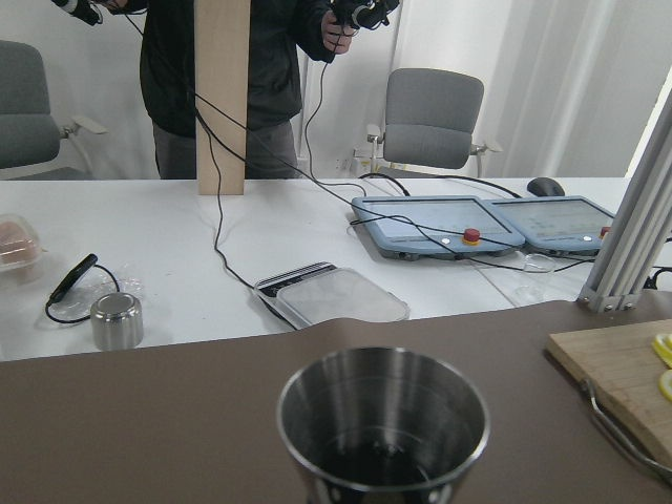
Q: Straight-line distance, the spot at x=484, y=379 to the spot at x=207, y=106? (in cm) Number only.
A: 74
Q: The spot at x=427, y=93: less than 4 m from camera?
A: yes
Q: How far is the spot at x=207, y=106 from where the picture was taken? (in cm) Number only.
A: 94
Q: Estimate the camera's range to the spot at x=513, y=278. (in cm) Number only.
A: 87
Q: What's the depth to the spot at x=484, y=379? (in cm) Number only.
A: 47
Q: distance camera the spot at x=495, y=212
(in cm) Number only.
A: 104
